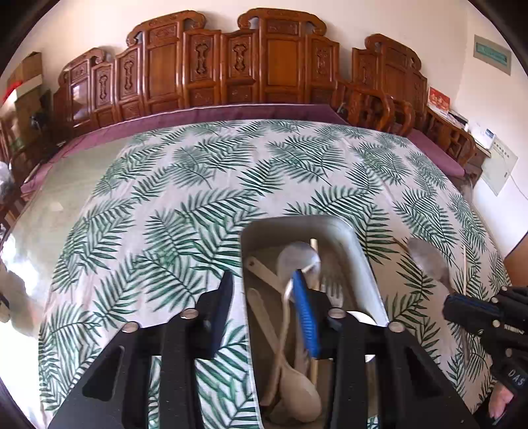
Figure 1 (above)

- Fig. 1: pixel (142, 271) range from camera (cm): 21.9
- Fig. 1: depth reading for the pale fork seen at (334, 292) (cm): 20.1
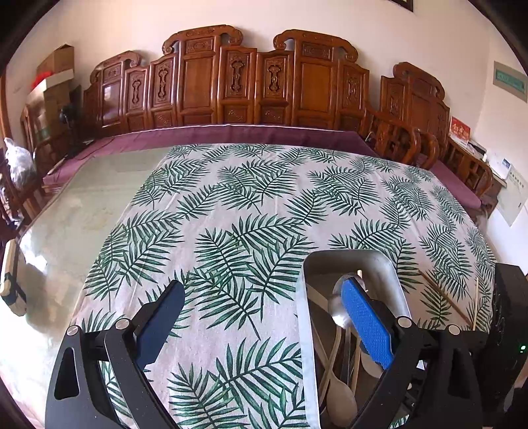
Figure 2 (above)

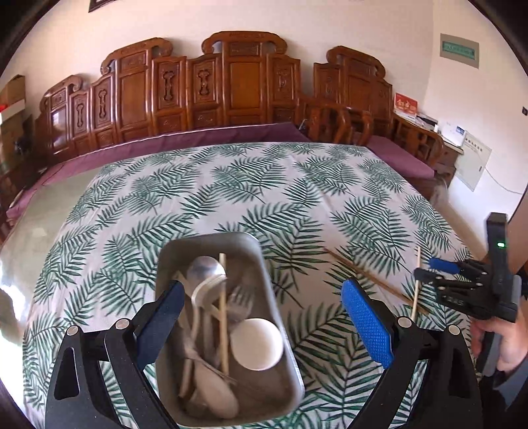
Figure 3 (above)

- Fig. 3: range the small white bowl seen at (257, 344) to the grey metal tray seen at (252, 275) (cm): 9.7
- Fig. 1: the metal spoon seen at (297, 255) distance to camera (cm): 18.9
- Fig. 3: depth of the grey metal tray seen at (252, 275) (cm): 26.2
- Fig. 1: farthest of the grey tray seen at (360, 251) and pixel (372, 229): pixel (372, 229)
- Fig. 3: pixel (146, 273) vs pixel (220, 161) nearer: pixel (146, 273)
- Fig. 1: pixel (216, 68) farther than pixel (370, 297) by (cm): 70.9
